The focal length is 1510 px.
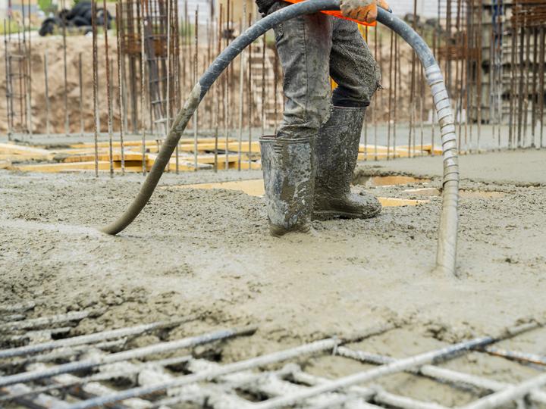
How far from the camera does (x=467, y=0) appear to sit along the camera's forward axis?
14.8m

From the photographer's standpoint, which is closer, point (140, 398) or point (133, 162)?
point (140, 398)

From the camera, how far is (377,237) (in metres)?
5.13

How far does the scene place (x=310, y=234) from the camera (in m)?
5.12

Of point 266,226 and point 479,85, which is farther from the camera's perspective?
point 479,85

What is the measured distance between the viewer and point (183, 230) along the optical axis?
18.3 feet

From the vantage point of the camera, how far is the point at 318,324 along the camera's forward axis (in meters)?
3.25

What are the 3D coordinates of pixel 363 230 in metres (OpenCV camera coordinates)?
(0.32, 0.09, 5.42)

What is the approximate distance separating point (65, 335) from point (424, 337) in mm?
856

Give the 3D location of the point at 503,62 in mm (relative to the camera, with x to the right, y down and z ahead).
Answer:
(4260, -2623, 27911)

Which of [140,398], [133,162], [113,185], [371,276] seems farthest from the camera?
[133,162]

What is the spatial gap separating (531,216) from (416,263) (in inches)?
70.1

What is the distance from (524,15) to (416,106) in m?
20.0

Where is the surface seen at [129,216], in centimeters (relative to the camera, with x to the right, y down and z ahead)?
(-49, 4, 511)

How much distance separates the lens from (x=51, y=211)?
654cm

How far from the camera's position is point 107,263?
4.41 metres

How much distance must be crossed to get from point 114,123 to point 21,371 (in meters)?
28.2

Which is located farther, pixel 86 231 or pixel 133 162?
pixel 133 162

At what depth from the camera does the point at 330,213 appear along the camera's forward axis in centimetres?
598

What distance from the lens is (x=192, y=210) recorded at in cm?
658

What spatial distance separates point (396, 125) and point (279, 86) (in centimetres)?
268

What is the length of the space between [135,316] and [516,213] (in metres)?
2.98

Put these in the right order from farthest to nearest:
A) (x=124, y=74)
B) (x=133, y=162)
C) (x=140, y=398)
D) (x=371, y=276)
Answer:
(x=124, y=74)
(x=133, y=162)
(x=371, y=276)
(x=140, y=398)
